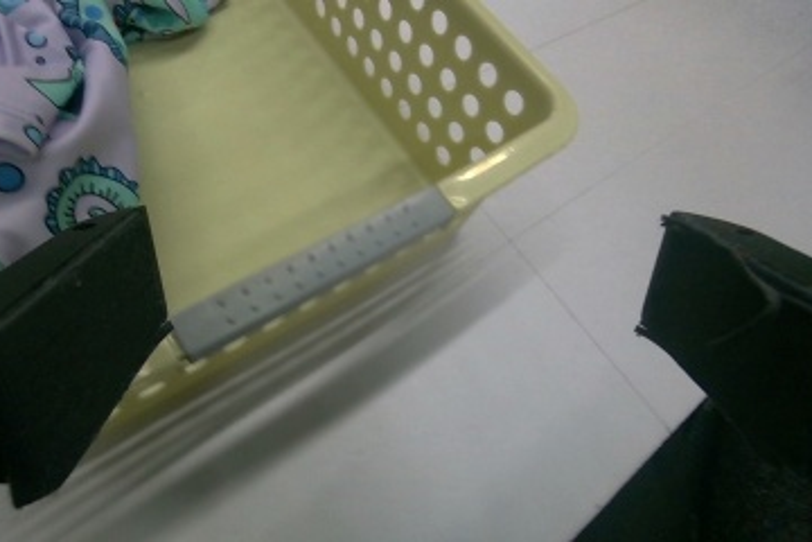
Do you know how wide the grey perforated strip is (cm)?
Answer:
1.1 cm
How far is the fabric from me, looking through this camera (cm)?
Answer:
12.9 cm
Measure longest side of the grey perforated strip. Give it in cm.
Answer:
7.6 cm
